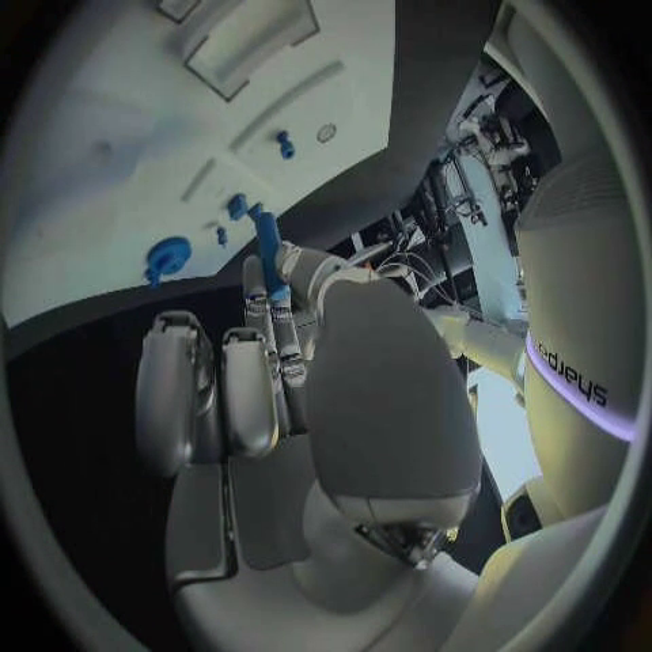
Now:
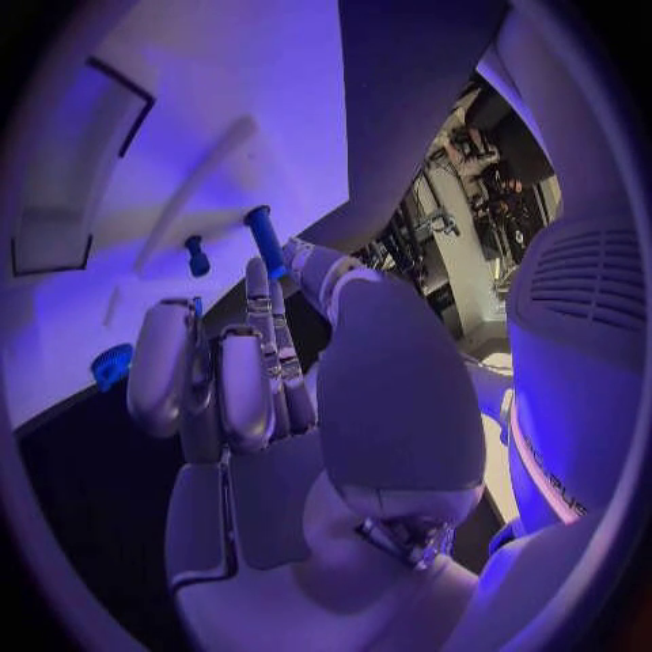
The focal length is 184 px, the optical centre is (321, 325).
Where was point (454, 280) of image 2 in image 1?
[478, 269]
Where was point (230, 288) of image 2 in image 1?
[281, 212]
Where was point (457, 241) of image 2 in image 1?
[483, 229]
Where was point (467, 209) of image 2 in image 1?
[496, 199]
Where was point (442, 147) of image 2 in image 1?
[472, 133]
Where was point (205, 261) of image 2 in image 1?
[294, 148]
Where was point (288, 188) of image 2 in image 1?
[350, 119]
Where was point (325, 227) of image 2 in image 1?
[365, 171]
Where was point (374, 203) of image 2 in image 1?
[406, 158]
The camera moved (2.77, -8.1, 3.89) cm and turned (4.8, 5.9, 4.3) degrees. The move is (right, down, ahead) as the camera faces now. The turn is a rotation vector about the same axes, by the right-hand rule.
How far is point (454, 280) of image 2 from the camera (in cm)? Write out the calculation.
Match in image 1: (478, 269)
Lens distortion: too large to triangulate
Estimated depth ≈ 229.6 cm
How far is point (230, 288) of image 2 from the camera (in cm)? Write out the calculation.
Match in image 1: (281, 212)
Lens distortion: too large to triangulate
Estimated depth ≈ 25.3 cm
